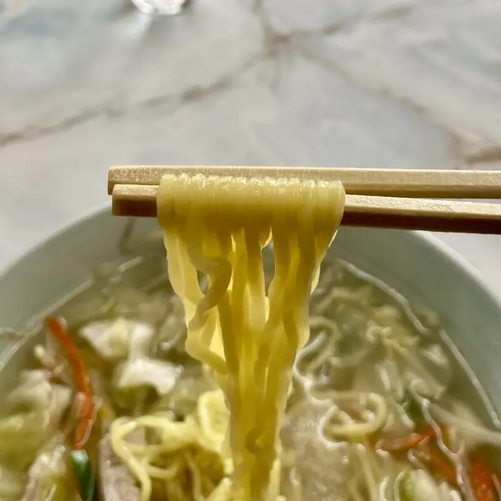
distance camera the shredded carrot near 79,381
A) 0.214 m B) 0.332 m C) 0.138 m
B)
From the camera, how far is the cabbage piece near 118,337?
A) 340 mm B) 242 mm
A)
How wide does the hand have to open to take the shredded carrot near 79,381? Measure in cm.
0.5 cm
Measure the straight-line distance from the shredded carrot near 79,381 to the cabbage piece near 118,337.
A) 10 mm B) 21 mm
B)
